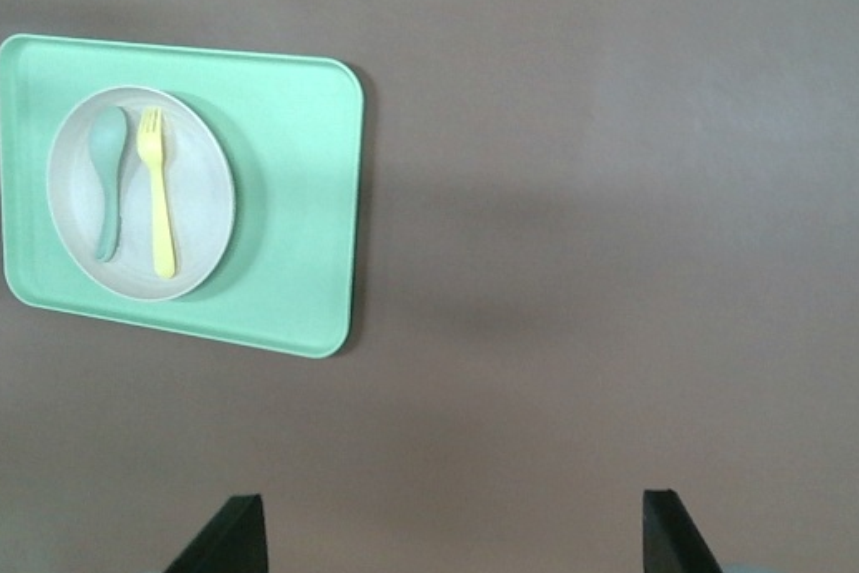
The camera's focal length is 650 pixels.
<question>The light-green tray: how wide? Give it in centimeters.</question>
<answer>Approximately 26.6 centimetres.</answer>
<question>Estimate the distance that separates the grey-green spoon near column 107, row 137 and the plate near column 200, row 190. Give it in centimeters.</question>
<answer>roughly 9.2 centimetres</answer>
